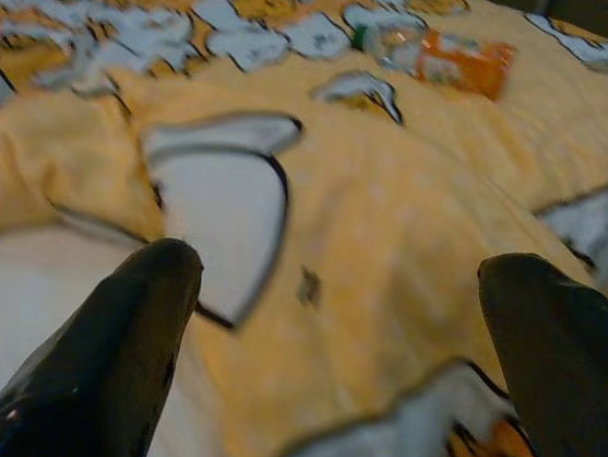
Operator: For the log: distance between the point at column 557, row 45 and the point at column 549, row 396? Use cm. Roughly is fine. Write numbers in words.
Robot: Sixty-eight centimetres.
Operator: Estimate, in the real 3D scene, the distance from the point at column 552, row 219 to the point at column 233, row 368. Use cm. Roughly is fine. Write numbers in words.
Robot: Thirty-one centimetres.
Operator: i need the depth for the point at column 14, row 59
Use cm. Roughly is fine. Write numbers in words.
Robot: Forty-nine centimetres.
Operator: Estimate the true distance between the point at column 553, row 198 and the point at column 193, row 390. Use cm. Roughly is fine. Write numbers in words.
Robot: Thirty-four centimetres.
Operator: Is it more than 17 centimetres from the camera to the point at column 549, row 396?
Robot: No.
